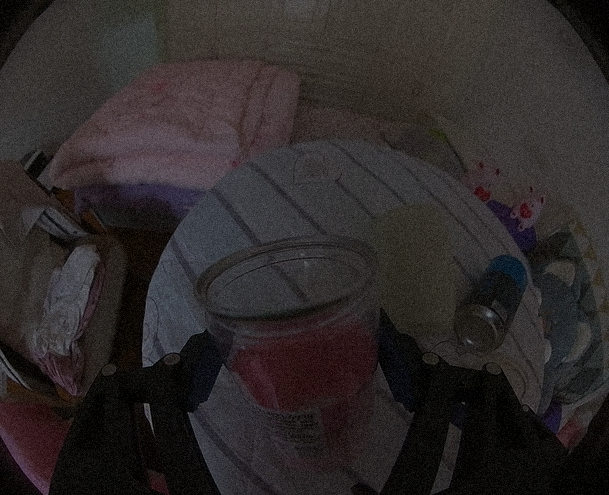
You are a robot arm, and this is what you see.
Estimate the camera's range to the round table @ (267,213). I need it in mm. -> 237 mm
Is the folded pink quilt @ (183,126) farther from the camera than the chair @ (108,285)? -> yes
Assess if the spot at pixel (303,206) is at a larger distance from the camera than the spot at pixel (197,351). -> yes
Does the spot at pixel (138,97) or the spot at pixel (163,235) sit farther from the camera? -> the spot at pixel (163,235)
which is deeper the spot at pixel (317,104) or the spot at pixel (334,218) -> the spot at pixel (317,104)
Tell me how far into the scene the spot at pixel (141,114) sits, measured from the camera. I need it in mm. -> 575 mm
